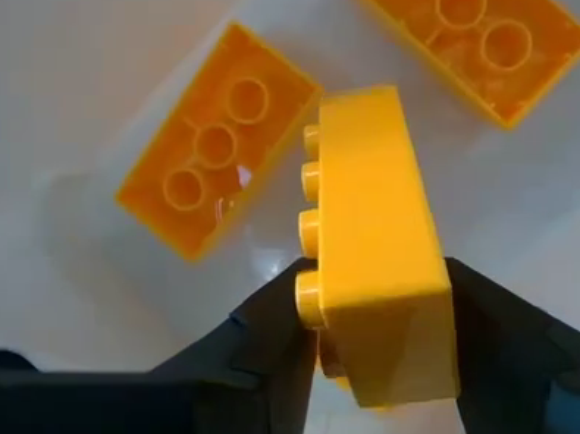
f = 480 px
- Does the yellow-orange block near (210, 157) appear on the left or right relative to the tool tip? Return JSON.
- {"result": "left"}
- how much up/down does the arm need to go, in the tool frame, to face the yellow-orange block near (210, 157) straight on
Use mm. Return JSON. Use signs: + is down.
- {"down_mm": -19}
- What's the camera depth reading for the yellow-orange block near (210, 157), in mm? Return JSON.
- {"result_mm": 143}
